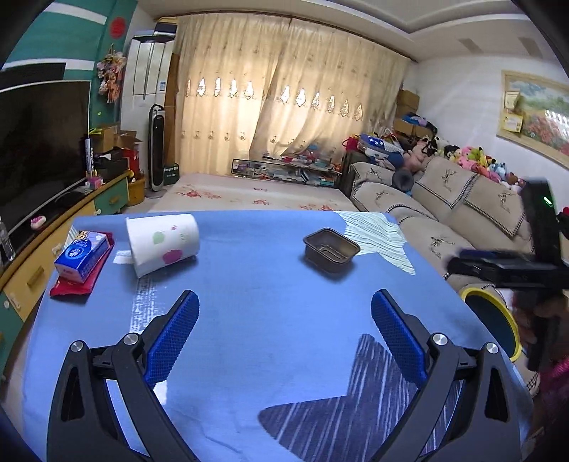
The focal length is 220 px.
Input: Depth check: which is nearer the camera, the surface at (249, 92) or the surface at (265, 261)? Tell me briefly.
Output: The surface at (265, 261) sits closer.
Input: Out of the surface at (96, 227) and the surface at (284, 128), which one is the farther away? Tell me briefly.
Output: The surface at (284, 128), by depth.
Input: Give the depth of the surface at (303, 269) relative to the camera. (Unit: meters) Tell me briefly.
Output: Approximately 0.28 m.
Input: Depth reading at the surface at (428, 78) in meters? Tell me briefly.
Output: I'd say 1.80 m.
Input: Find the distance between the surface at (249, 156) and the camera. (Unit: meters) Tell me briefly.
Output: Approximately 2.59 m.
